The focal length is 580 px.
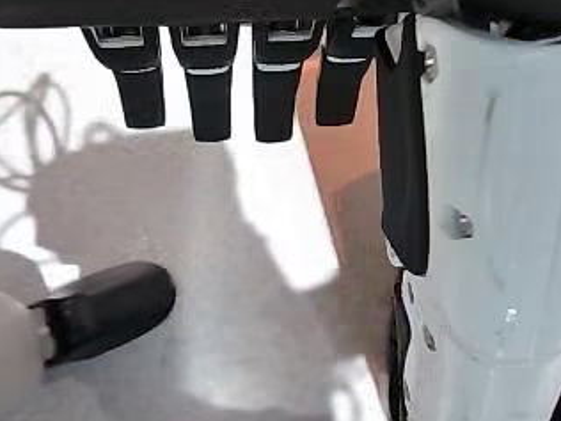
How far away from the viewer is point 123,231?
1.612ft

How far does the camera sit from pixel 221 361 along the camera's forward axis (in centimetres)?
49.8

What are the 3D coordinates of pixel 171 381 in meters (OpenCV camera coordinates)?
(-0.093, 0.142, 0.484)

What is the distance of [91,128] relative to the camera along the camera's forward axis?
49.8 cm

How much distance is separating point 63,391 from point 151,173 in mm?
194

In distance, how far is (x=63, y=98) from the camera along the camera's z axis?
49.4cm

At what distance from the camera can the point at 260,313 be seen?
515 millimetres

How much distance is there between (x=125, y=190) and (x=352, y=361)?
0.254 meters

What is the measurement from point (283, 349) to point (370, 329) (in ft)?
0.278

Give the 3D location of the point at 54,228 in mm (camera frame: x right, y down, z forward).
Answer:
(-193, 15, 475)

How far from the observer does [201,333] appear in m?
0.497

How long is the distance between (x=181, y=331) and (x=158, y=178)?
0.135m

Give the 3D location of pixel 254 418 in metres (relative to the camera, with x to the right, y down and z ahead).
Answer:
(-0.023, 0.176, 0.499)

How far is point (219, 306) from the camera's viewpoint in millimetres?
505

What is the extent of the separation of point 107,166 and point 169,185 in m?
0.057

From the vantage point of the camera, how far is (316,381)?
1.701 feet

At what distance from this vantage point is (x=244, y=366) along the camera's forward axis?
1.650 feet

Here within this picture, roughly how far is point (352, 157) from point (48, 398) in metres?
0.346
